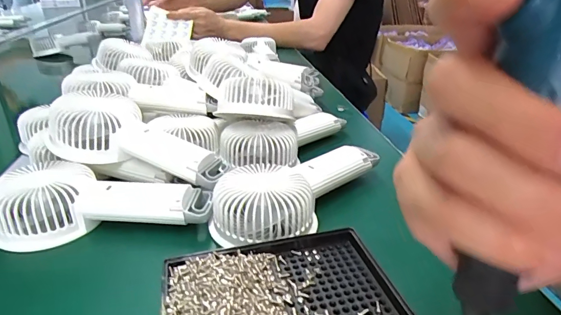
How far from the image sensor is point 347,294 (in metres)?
0.24

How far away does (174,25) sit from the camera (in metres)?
0.89

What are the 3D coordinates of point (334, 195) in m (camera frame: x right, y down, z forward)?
(0.049, 0.035, 0.357)

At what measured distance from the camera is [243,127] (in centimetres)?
41.0

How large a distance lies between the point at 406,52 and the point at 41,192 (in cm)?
252.7

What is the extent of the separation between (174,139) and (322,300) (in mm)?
209

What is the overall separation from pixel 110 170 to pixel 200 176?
0.10 metres

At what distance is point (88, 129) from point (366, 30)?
97.1 cm

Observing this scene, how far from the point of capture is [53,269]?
0.32m

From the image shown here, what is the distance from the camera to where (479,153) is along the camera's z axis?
0.394ft

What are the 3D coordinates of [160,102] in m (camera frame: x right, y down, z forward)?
(-0.136, -0.063, 0.437)

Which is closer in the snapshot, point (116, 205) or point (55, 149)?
point (116, 205)

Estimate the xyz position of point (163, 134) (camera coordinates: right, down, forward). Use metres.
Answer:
(-0.112, -0.022, 0.366)

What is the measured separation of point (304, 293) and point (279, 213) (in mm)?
75

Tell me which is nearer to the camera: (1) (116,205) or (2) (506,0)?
(2) (506,0)

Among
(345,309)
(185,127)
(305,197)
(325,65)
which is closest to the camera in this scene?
(345,309)

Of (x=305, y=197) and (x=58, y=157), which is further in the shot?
(x=58, y=157)

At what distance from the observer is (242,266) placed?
0.25 metres

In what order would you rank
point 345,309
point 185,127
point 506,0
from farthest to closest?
point 185,127 > point 345,309 > point 506,0

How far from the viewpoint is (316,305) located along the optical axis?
233 mm

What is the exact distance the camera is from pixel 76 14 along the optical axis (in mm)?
1734

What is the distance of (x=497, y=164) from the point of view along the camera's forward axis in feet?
0.39

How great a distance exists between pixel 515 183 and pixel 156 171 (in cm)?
30.5
